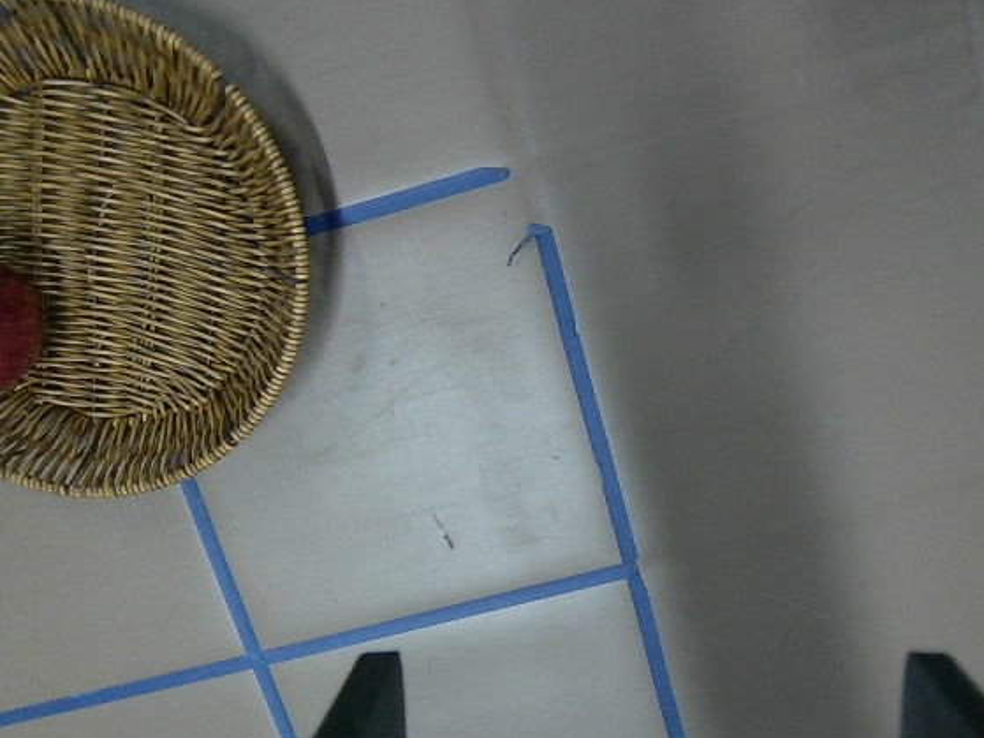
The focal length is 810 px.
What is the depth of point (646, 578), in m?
0.485
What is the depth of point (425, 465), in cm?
47.2
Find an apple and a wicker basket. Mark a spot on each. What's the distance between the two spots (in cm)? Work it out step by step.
Apple: pixel (22, 310), depth ~ 41.6 cm
Wicker basket: pixel (150, 212), depth ~ 43.7 cm
Difference in the image plane ~ 7.8 cm
Depth difference = 43.7 - 41.6 = 2.1 cm
Straight-line distance = sqrt(difference in the image plane**2 + depth difference**2) = sqrt(7.8**2 + 2.1**2) = 8.1 cm
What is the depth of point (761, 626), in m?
0.490
